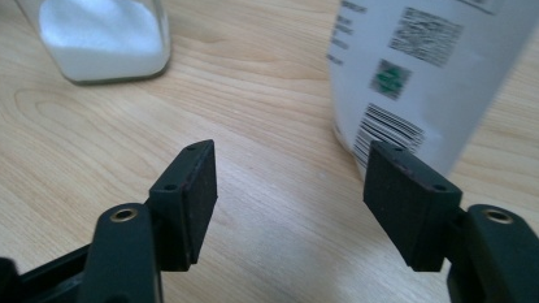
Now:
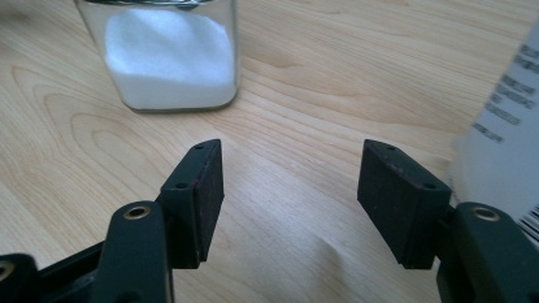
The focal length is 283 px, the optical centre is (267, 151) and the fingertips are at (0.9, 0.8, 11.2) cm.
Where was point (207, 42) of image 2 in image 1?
[134, 18]
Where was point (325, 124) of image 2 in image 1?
[244, 83]
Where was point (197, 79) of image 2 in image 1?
[127, 50]
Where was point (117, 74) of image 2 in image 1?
[53, 48]
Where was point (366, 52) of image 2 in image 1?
[287, 27]
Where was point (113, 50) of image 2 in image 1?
[47, 27]
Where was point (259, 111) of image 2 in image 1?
[187, 77]
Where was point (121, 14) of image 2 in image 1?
out of view
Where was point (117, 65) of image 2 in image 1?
[52, 40]
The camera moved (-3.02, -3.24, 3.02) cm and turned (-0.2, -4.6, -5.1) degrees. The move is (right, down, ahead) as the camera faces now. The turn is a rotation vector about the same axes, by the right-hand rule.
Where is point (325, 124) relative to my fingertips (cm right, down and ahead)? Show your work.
In image 1: (244, 83)
Lens distortion: small
With the camera's turn undone = (244, 83) rotated by (0.2, 4.6, 5.1) degrees = (273, 81)
Parallax in x = 273 - 325 = -52 px
Pixels from centre = 273 - 267 = 6 px
Depth = (focal length × move right - pixels from centre × move ahead) / parallax = (283 × (-3.02) - 6 × 3.02) / (-52) = (-854.66 - 18.12) / (-52) = -872.78 / (-52) = 16.8 cm
Right of the camera = (x - centre x) × depth / focal length = (325 - 267) × 16.8 / 283 = 3.4 cm
Down from the camera = (y - centre y) × depth / focal length = (124 - 151) × 16.8 / 283 = -1.6 cm
Offset = (right, down, depth) - fingertips = (3.4, -1.6, 16.8) - (0.9, 0.8, 11.2) = (2.5, -2.4, 5.6) cm
Is that point where the fingertips would close? no
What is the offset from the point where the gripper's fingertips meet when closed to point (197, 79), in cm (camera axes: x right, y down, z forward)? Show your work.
In image 1: (127, 50)
Lens distortion: small
With the camera's turn undone = (127, 50) rotated by (0.2, 4.6, 5.1) degrees = (163, 42)
Parallax in y = 42 - 79 = -37 px
Pixels from centre = 42 - 151 = -109 px
Depth = (focal length × move down - pixels from centre × move ahead) / parallax = (283 × (-3.24) - (-109) × 3.02) / (-37) = (-916.92 - (-329.18)) / (-37) = -587.74 / (-37) = 15.9 cm
Right of the camera = (x - centre x) × depth / focal length = (197 - 267) × 15.9 / 283 = -3.9 cm
Down from the camera = (y - centre y) × depth / focal length = (79 - 151) × 15.9 / 283 = -4.0 cm
Offset = (right, down, depth) - fingertips = (-3.9, -4.0, 15.9) - (0.9, 0.8, 11.2) = (-4.8, -4.8, 4.7) cm
Is that point where the fingertips would close? no
